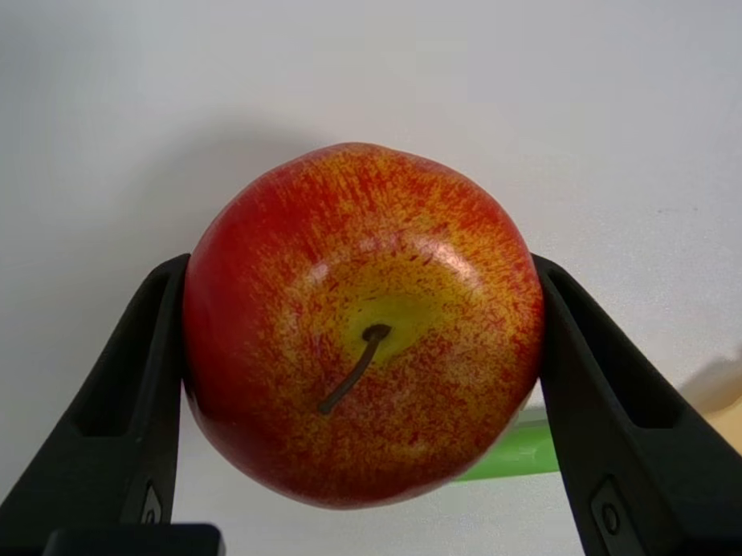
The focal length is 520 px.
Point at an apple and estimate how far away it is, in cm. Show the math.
Pixel: (364, 310)
Edges: (351, 143), (375, 504)
Span in the image = √((375 - 351)² + (504 - 143)²) = 362 px
Actual span ≈ 6.6 cm
Distance from the camera = focal length × actual span / span in the image = 520 × 6.6 / 362 = 9.5 cm
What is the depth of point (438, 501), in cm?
16.8
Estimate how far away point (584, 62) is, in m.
0.157
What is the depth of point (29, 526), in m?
0.062
